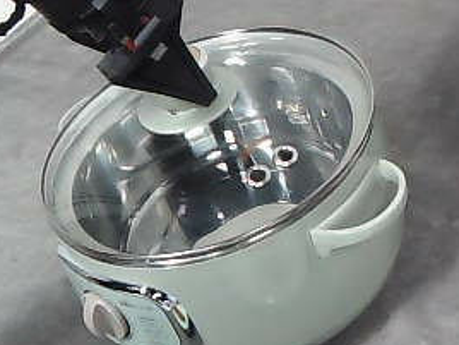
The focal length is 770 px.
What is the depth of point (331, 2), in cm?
87.8
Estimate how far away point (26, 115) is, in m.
0.886
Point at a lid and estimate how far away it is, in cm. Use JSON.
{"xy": [214, 145], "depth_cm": 60.5}
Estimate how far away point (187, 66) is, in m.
0.478
